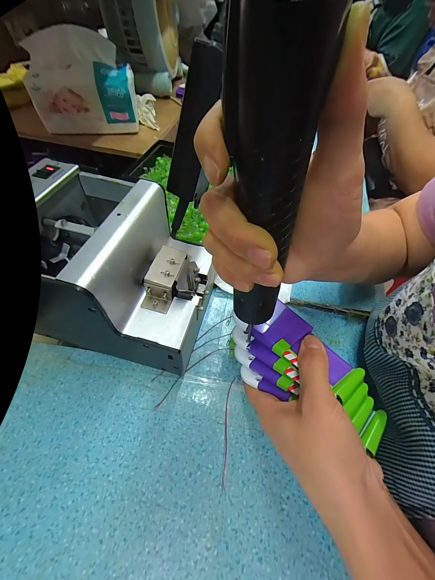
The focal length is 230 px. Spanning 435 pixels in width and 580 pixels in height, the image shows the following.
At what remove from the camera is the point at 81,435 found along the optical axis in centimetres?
21.9

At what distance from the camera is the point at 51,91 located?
14.19 inches

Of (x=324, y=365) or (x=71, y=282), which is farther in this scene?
(x=324, y=365)

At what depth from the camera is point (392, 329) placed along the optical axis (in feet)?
0.604

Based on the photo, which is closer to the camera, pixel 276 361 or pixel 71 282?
pixel 71 282

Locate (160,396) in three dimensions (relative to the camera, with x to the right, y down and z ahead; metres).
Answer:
(-0.059, 0.112, 0.243)

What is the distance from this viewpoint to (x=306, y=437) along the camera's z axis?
15.7 centimetres

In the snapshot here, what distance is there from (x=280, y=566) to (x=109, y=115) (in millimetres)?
608

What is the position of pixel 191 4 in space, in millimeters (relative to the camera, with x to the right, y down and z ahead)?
(-61, -682, 554)

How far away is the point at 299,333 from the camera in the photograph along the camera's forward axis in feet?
0.712

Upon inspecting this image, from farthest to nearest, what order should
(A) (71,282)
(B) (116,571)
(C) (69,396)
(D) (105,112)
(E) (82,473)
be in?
(D) (105,112)
(C) (69,396)
(E) (82,473)
(B) (116,571)
(A) (71,282)

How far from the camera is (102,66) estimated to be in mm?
357

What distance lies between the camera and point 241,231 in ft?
0.387

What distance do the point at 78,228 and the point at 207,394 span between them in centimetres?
20.1

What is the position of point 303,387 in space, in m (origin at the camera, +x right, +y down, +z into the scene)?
(0.065, 0.074, 0.176)

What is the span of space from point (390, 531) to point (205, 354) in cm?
19.1

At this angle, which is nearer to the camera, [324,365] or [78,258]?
[78,258]

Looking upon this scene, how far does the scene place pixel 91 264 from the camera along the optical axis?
0.502 feet

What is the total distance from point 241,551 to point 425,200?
356 millimetres

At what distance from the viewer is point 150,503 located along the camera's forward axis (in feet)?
0.646

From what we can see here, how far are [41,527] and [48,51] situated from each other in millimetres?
572

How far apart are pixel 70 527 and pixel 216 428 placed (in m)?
0.135

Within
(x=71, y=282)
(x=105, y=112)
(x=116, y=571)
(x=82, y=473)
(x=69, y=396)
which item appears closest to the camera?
(x=71, y=282)
